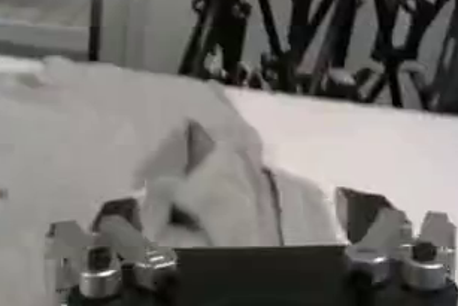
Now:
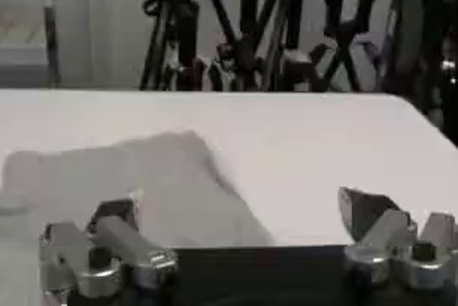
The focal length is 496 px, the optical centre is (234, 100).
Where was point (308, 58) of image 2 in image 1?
[351, 80]
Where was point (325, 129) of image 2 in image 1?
[405, 144]
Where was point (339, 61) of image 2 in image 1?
[384, 88]
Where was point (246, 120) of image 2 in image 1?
[315, 124]
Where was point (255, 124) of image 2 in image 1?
[326, 130]
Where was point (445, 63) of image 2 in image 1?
out of view
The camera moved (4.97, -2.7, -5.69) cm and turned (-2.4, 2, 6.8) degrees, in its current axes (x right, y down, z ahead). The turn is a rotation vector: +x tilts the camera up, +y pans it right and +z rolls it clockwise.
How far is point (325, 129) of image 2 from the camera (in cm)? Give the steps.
Same point in image 1: (405, 144)
Lens distortion: small
With the camera's turn undone = (405, 144) rotated by (2.4, -2, -6.8) degrees = (388, 104)
Parallax in x = 388 - 325 = 63 px
Pixels from centre = 388 - 234 = 154 px
Depth = (focal length × move right - pixels from centre × move ahead) / parallax = (496 × 4.97 - 154 × (-5.69)) / 63 = (2465.12 - (-876.26)) / 63 = 3341.38 / 63 = 53.0 cm
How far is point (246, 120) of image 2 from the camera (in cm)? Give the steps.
Same point in image 1: (315, 124)
Lens distortion: small
With the camera's turn undone = (315, 124) rotated by (2.4, -2, -6.8) degrees = (298, 95)
Parallax in x = 298 - 246 = 52 px
Pixels from centre = 298 - 234 = 64 px
Depth = (focal length × move right - pixels from centre × move ahead) / parallax = (496 × 4.97 - 64 × (-5.69)) / 52 = (2465.12 - (-364.16)) / 52 = 2829.28 / 52 = 54.4 cm
